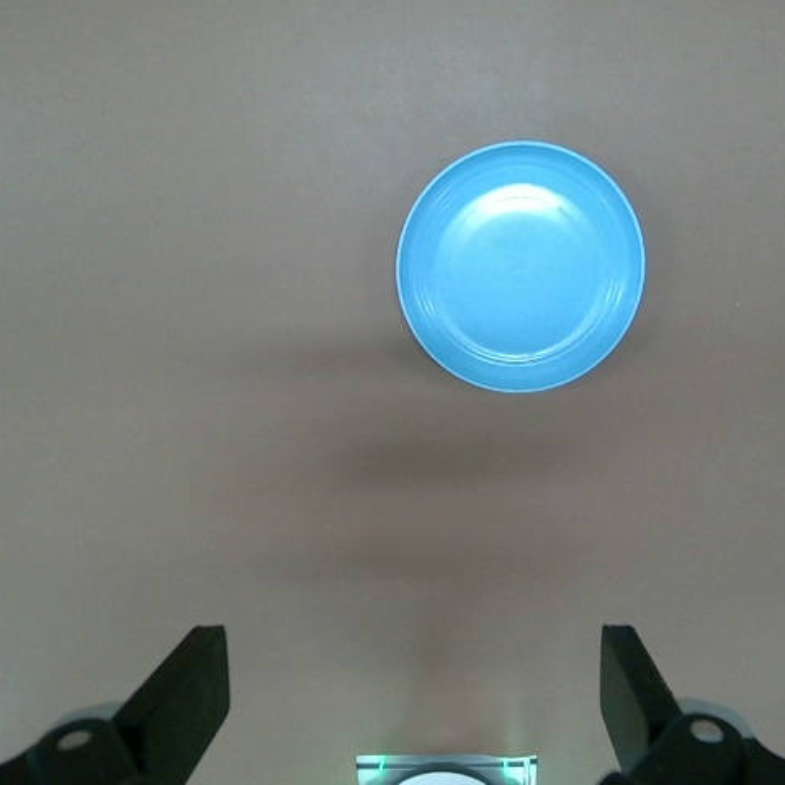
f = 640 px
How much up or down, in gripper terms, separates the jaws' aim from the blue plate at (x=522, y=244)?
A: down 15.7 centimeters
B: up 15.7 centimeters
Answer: B
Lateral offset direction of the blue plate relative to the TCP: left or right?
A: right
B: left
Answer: A
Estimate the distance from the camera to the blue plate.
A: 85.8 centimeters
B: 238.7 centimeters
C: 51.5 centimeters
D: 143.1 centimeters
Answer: C
